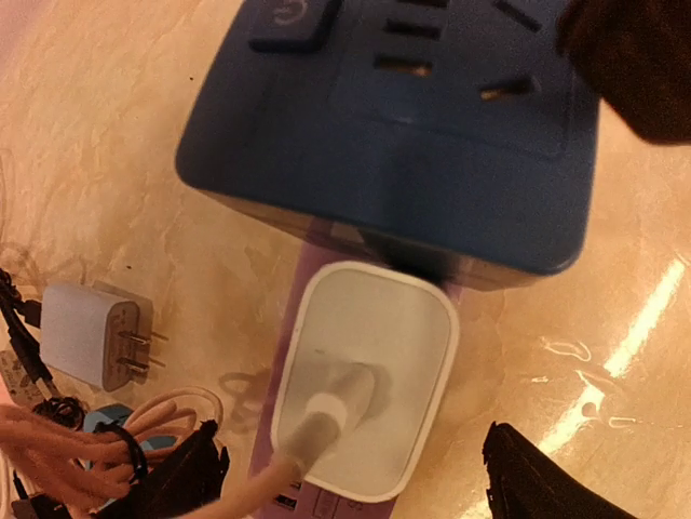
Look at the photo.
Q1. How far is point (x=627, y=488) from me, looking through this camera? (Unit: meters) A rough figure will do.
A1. 0.11

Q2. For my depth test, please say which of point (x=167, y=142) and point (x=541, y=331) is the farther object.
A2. point (x=167, y=142)

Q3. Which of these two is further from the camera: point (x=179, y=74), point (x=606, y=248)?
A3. point (x=179, y=74)

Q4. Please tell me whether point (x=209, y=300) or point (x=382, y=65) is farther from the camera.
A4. point (x=209, y=300)

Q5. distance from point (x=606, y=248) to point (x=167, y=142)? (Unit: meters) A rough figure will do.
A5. 0.19

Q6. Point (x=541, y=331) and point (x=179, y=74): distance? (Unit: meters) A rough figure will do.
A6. 0.20

